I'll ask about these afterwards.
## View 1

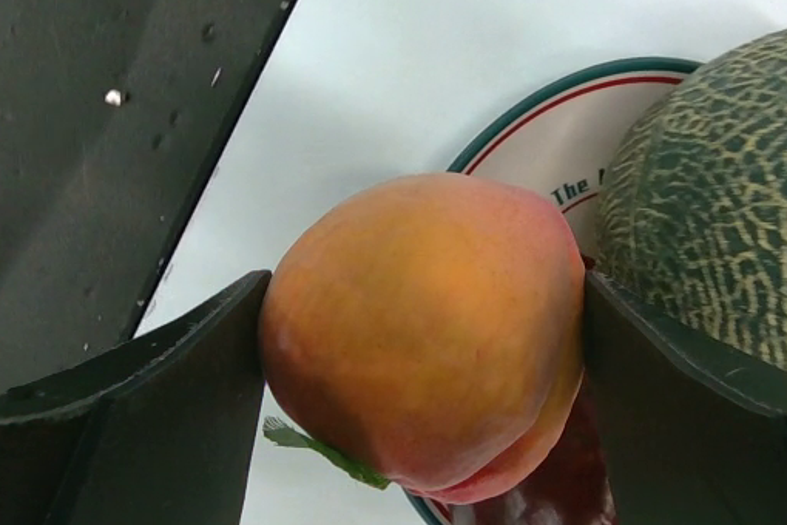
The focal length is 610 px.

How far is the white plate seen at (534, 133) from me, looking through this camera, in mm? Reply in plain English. 198 millimetres, roughly.
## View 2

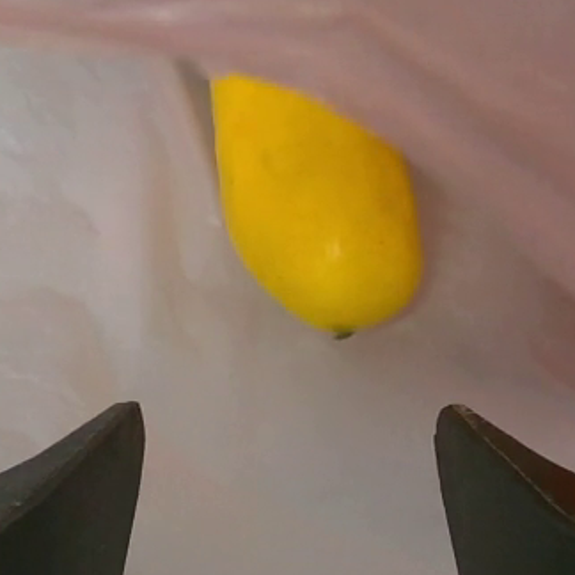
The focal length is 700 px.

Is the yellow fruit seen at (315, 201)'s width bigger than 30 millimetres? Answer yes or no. yes
